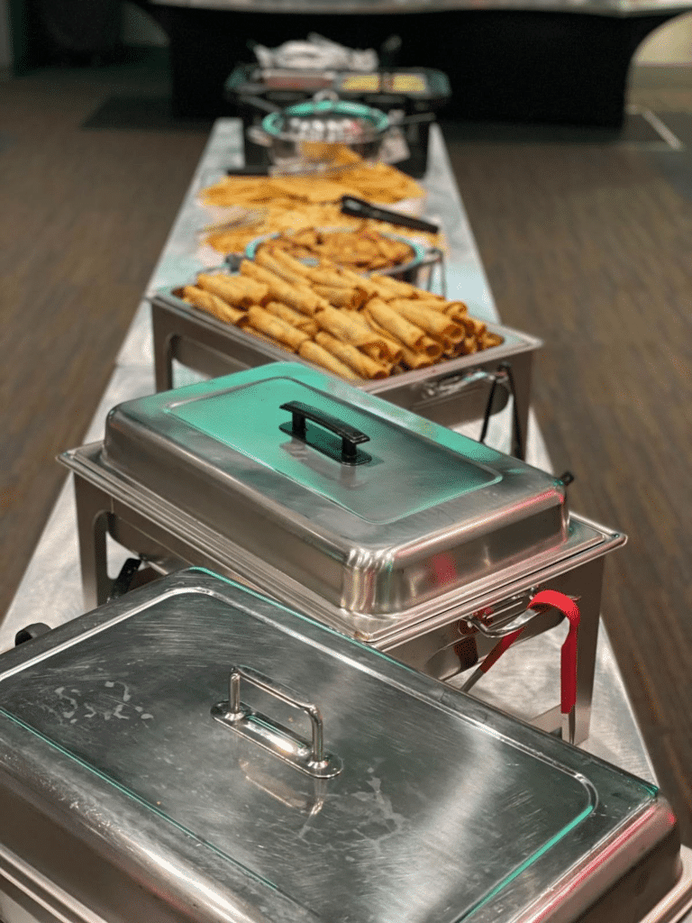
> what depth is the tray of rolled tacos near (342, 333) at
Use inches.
The distance between the lens and the tray of rolled tacos near (342, 333) is 92.5 inches.
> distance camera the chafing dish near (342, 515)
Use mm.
The chafing dish near (342, 515) lies at roughly 1702 millimeters from the camera.
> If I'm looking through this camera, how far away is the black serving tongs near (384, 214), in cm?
The distance between the lens and the black serving tongs near (384, 214) is 297.7 centimeters.
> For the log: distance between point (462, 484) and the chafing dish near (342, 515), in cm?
Going straight from point (462, 484) to the chafing dish near (342, 515) covers 13.6 centimeters.
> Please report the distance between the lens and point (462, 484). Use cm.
The z-distance from the camera to point (462, 484) is 175.6 centimeters.
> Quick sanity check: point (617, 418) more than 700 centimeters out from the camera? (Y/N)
N
